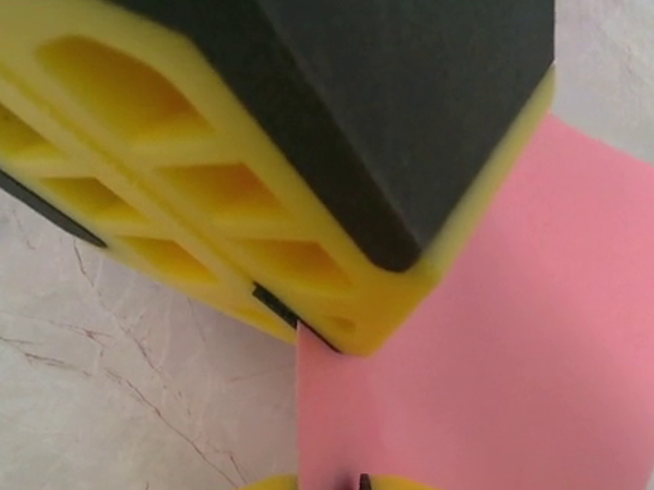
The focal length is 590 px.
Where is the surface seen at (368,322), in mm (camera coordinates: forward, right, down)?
(63, 4, 8)

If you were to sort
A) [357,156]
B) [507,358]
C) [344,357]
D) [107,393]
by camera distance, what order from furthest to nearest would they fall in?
[507,358]
[107,393]
[344,357]
[357,156]

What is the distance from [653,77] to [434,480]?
0.226 metres

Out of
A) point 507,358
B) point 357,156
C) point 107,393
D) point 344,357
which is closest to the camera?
point 357,156

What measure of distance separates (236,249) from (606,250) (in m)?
0.133

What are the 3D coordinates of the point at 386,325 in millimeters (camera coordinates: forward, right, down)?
(63, 6, 9)

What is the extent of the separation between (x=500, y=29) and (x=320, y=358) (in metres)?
0.045

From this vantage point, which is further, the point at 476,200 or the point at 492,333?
the point at 492,333

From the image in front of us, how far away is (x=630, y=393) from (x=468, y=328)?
50mm

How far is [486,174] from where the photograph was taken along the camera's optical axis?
54 millimetres

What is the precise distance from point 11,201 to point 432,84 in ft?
0.405

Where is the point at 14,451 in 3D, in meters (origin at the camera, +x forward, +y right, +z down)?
(0.107, -0.059, 0.039)

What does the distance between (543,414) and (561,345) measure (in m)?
0.019

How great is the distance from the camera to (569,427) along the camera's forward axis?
0.458ft

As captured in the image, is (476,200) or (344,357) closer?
(476,200)

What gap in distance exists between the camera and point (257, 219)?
0.049 metres

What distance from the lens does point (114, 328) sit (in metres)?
0.127

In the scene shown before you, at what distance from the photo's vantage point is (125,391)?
120mm

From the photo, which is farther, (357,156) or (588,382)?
(588,382)

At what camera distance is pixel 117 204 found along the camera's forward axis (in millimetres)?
63

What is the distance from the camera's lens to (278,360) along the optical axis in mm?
134

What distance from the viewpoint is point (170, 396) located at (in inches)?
4.81

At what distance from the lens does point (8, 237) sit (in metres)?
0.132
